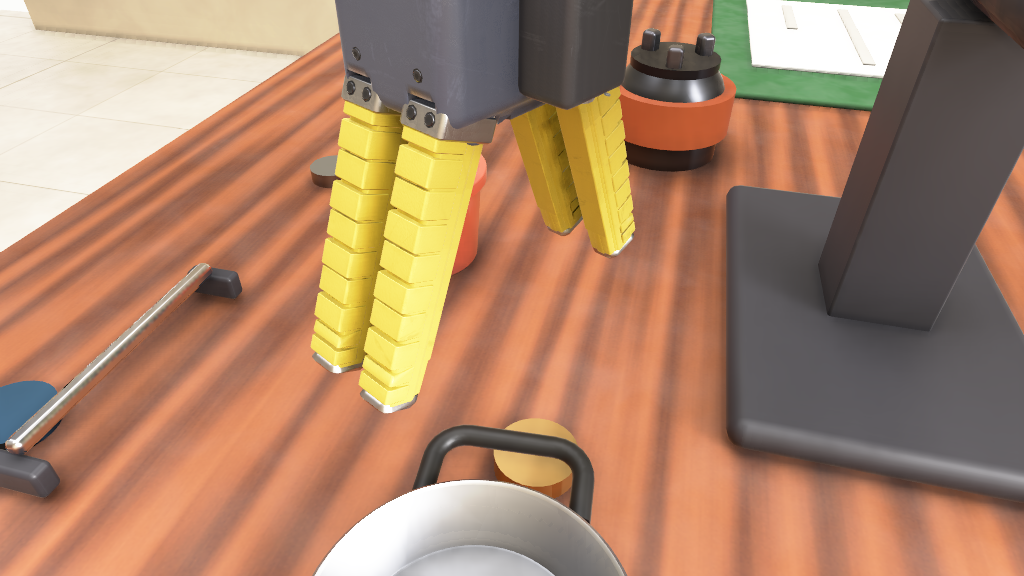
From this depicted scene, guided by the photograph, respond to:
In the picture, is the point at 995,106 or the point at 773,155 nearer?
the point at 995,106

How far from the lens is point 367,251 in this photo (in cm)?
24.2

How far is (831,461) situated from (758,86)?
0.55 metres

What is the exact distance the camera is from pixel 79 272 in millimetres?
485

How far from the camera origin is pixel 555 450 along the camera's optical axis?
1.018 ft

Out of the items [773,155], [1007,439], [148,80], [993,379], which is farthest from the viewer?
[148,80]

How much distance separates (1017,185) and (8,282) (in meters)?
0.83

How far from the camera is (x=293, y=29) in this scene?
3.05 metres

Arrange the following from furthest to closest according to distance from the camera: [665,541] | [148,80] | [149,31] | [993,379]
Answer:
[149,31] > [148,80] > [993,379] > [665,541]

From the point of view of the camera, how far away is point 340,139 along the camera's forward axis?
0.23 meters

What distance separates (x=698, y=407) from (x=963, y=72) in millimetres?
214

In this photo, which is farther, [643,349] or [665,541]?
[643,349]

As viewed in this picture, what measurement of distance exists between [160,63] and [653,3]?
8.898 feet

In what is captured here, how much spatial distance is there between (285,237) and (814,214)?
412 mm

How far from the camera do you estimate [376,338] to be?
234 mm

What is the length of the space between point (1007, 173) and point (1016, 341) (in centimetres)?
11.9

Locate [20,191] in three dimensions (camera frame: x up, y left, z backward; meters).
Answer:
(0.301, 1.531, -2.086)

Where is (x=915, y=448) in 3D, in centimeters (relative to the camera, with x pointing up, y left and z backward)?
(-8.1, -20.4, -33.8)

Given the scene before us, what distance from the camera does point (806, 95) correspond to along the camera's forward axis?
749mm

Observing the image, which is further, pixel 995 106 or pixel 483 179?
pixel 483 179

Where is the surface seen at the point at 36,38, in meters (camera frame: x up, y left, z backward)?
(1.225, 2.336, -3.289)

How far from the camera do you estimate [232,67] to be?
2987mm

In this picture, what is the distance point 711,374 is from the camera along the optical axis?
0.41m
